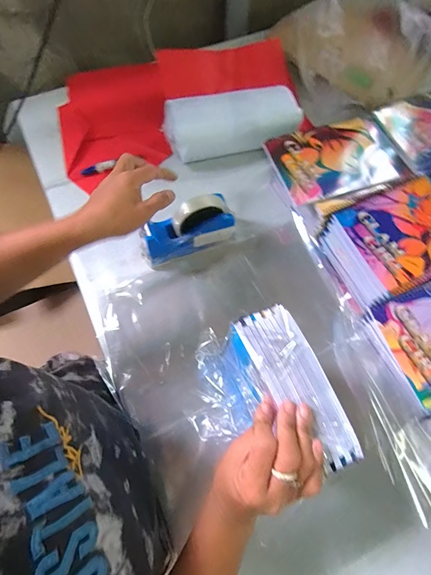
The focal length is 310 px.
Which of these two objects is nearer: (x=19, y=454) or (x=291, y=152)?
(x=19, y=454)

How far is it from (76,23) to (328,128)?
0.591 metres

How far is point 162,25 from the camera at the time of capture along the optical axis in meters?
0.743

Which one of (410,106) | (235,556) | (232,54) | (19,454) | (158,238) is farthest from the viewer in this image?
(232,54)

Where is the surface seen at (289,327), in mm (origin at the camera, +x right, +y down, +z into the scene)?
(75, 40, 308)

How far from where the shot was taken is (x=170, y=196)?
39.0 centimetres

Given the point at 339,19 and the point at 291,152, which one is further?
the point at 339,19

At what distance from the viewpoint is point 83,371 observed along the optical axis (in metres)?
0.481

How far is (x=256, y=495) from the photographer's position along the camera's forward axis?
237 mm

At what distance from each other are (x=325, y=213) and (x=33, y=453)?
484mm

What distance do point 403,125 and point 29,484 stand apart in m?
0.729

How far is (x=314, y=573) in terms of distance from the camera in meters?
0.391

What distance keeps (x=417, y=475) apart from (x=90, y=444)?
449mm

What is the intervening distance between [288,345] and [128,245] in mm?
366

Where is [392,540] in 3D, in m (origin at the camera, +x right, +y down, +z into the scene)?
(0.235, 0.336, 0.408)

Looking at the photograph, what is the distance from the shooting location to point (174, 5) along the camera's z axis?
718 mm

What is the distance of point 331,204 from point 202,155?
0.263 m

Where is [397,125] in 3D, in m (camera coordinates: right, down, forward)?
(0.335, -0.298, 0.565)

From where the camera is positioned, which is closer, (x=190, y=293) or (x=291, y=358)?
(x=291, y=358)

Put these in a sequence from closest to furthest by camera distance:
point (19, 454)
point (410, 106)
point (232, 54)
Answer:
point (19, 454) → point (410, 106) → point (232, 54)

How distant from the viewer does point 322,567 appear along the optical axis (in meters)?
0.393

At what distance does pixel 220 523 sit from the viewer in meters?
0.277

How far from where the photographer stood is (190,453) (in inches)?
17.32
